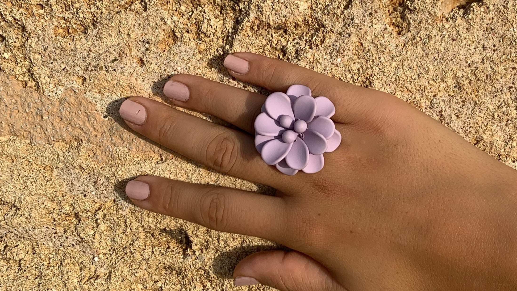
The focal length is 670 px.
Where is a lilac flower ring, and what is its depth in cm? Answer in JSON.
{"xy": [295, 130], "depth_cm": 29.0}
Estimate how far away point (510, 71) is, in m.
0.305
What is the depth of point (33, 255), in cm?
34.2
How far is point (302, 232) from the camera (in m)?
0.311
